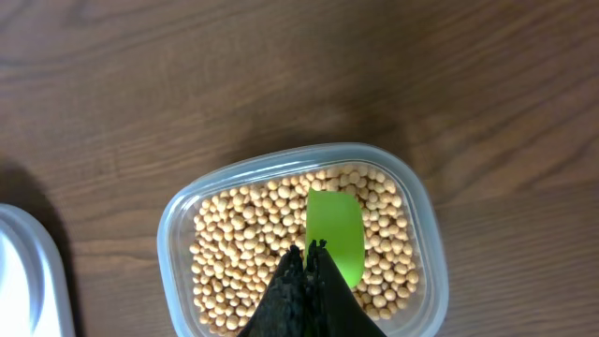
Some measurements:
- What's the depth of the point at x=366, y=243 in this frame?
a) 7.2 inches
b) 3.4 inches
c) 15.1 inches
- a) 7.2 inches
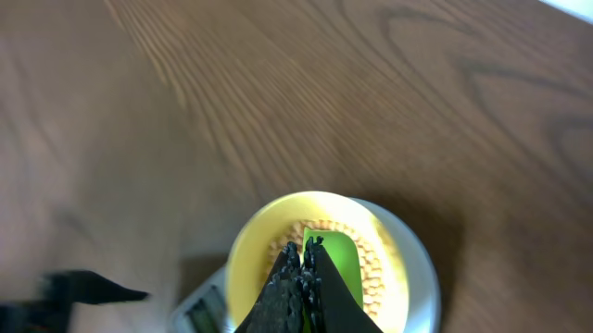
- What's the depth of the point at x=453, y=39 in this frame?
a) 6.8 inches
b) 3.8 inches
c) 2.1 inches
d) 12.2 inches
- d) 12.2 inches
